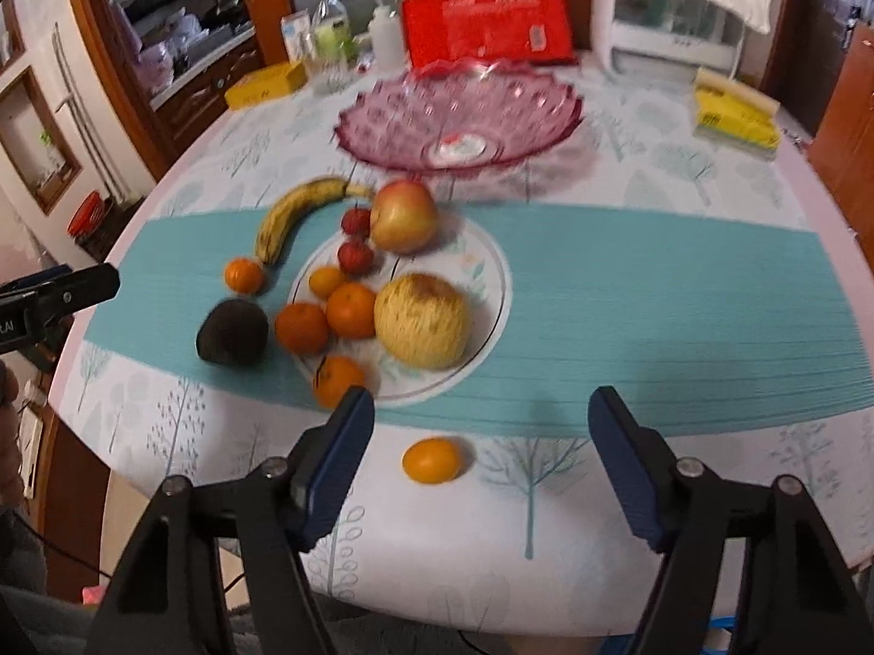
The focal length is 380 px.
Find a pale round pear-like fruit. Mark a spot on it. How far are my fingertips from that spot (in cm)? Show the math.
Where the fingertips would meet: at (484, 394), depth ≈ 12.9 cm
Pale round pear-like fruit: at (422, 321), depth ≈ 23.3 cm
Forward = object depth − fingertip depth = 23.3 − 12.9 = 10.4 cm
Right of the fingertips ≈ -3.8 cm
Down from the fingertips ≈ -1.8 cm
Total distance = √(forward² + right² + down²) = √(10.4² + (-3.8)² + (-1.8)²) = 11.2 cm
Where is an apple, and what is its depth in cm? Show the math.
Location: (405, 216)
Opposite edges: (405, 179), (405, 254)
Apparent span = 254 − 179 = 75 px
Physical span ≈ 6.4 cm
Distance from the camera = focal length × physical span ÷ apparent span = 380 × 6.4 ÷ 75 = 32.4 cm
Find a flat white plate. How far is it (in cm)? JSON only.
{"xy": [486, 293], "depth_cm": 31.0}
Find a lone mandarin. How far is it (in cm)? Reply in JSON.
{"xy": [432, 460], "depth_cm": 21.1}
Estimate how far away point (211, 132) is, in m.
0.581
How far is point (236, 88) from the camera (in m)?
0.596
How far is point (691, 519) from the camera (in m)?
0.057
